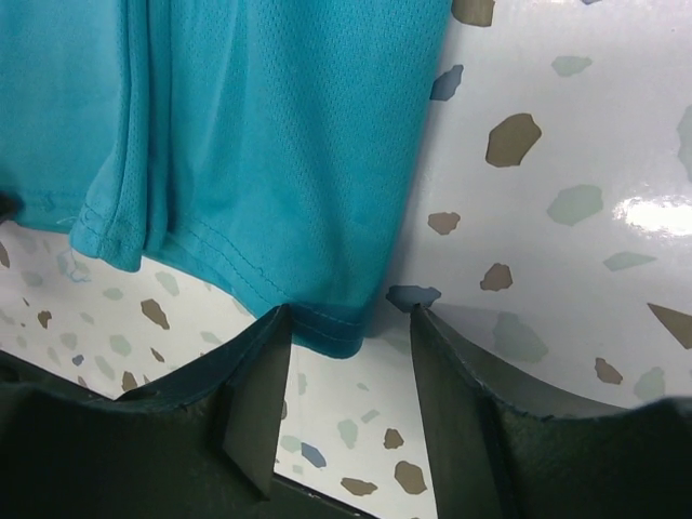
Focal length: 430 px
Estimate the real-world distance between pixel (x=489, y=175) and pixel (x=496, y=229).
approximately 0.7 in

How far is pixel (x=465, y=216) from me, looking through this camera?
approximately 5.2 in

How far off is pixel (x=262, y=268) from whoever took this picture?
approximately 6.0 in

What depth would a depth sensor at the camera report for pixel (x=57, y=258)?
approximately 9.4 in

Camera distance of pixel (x=496, y=229)?
approximately 5.1 in

Who is nearer to the camera, pixel (x=489, y=175) or pixel (x=137, y=217)?
pixel (x=489, y=175)

